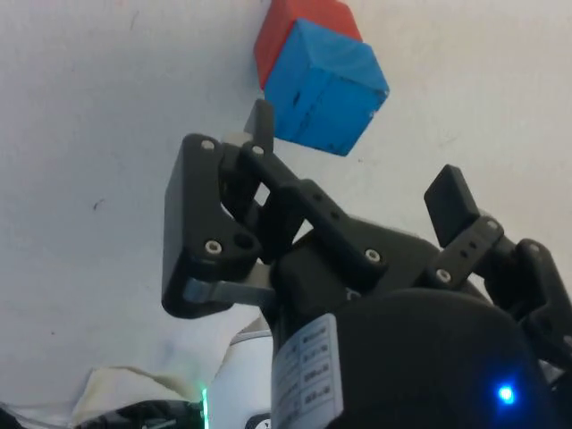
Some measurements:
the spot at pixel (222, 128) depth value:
41.6 cm
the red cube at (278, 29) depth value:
32.4 cm
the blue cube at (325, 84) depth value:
28.2 cm
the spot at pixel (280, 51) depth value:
31.9 cm
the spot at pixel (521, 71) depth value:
41.2 cm
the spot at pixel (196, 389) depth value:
65.6 cm
